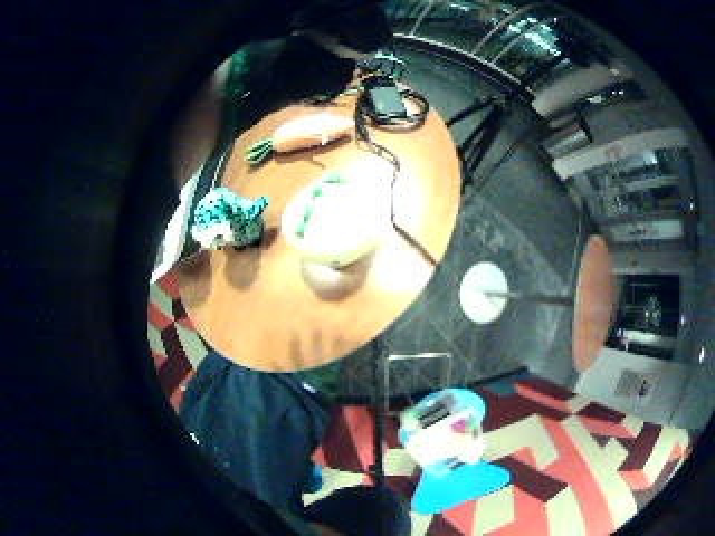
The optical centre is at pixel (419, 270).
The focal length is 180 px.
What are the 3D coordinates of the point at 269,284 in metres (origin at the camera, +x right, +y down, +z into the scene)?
(-0.257, 0.025, 0.244)

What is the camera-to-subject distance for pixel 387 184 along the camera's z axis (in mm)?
307

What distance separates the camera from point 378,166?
0.304 meters

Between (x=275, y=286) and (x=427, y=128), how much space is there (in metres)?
0.446

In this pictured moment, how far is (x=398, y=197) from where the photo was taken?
0.313 m

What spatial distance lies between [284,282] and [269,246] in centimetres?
7.4

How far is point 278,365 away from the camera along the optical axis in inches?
9.44

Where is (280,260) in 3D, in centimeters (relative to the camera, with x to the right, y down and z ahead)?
(-23.5, -1.7, 25.2)

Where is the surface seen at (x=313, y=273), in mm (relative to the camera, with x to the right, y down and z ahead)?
(-172, 5, 268)

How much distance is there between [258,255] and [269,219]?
0.068 meters

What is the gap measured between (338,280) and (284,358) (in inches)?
7.22

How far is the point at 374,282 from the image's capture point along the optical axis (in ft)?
0.969

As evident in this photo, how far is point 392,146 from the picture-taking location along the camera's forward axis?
0.311 m

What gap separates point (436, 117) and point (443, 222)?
0.929 feet

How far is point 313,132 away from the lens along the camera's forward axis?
22.3cm

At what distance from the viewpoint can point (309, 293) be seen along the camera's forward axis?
0.870 feet

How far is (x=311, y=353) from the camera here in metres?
0.260

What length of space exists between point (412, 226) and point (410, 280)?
0.307 feet
